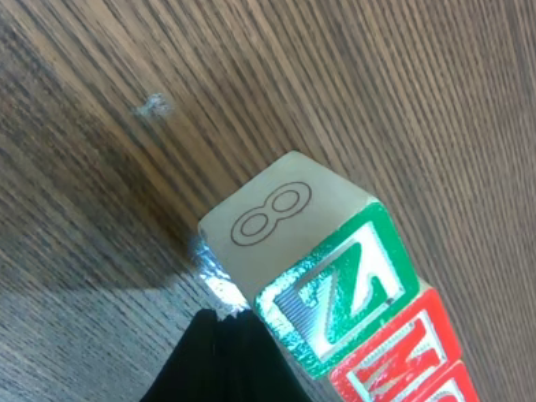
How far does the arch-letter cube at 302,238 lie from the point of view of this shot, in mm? 81 millimetres.
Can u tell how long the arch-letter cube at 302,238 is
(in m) 0.041 metres.
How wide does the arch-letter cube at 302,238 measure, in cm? 2.9 centimetres.
